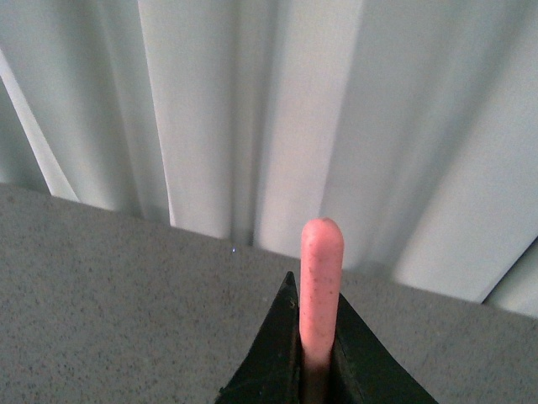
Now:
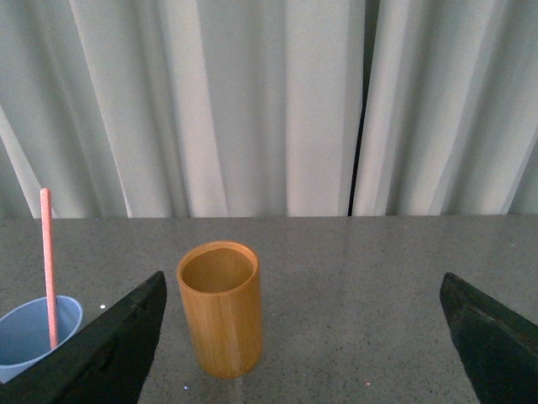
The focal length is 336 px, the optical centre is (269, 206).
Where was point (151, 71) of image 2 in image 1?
[245, 18]
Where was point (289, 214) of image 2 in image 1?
[398, 278]
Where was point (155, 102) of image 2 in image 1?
[241, 71]
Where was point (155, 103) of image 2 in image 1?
[241, 73]
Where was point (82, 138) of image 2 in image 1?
[122, 99]
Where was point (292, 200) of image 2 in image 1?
[411, 262]
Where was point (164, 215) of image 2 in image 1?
[218, 231]
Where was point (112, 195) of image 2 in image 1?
[153, 182]
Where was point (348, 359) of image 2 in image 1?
out of view
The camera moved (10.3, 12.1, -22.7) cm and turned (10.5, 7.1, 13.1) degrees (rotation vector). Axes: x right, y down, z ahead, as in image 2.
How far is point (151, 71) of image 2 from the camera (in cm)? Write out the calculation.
Same point in image 1: (245, 18)
Lens distortion: small
Corrected for the turn = (245, 18) rotated by (-10.5, -7.1, -13.1) degrees = (173, 102)
Parallax in y = 102 − 71 = 31 px
Pixels from centre = 102 − 206 = -104 px
Depth = (focal length × move down − pixels from centre × move ahead) / parallax = (336 × 12.1 − (-104) × (-22.7)) / 31 = (4065.6 − 2360.8) / 31 = 1704.8 / 31 = 55.0 cm
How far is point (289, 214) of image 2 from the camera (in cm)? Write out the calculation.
Same point in image 1: (398, 278)
Lens distortion: small
Corrected for the turn = (398, 278) rotated by (-10.5, -7.1, -13.1) degrees = (377, 313)
Parallax in y = 313 − 214 = 99 px
Pixels from centre = 313 − 206 = 107 px
Depth = (focal length × move down − pixels from centre × move ahead) / parallax = (336 × 12.1 − 107 × (-22.7)) / 99 = (4065.6 − (-2428.9)) / 99 = 6494.5 / 99 = 65.6 cm
